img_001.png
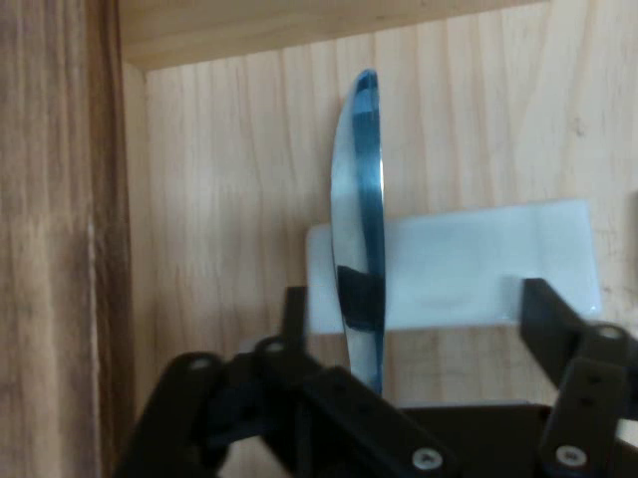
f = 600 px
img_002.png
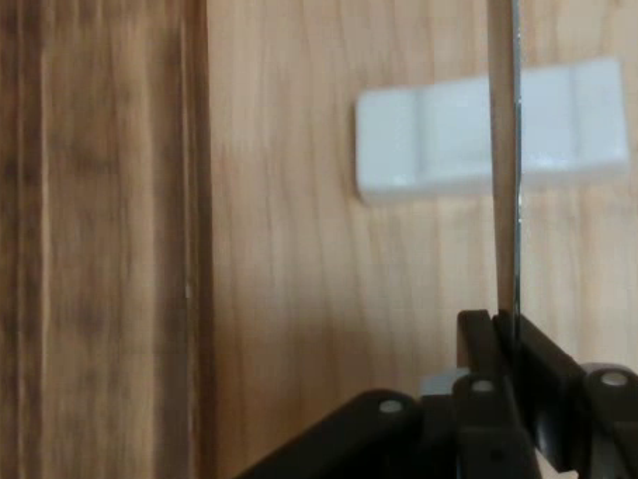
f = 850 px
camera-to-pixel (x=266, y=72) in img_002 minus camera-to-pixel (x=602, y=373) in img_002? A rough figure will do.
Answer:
23cm
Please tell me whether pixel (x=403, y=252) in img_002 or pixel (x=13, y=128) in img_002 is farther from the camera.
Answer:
pixel (x=403, y=252) in img_002
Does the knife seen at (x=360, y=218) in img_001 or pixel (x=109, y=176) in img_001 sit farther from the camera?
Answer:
the knife seen at (x=360, y=218) in img_001
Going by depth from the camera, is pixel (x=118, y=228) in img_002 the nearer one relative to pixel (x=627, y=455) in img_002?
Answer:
no
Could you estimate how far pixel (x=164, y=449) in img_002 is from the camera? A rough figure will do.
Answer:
25cm
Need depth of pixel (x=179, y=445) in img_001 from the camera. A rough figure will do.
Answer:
11cm
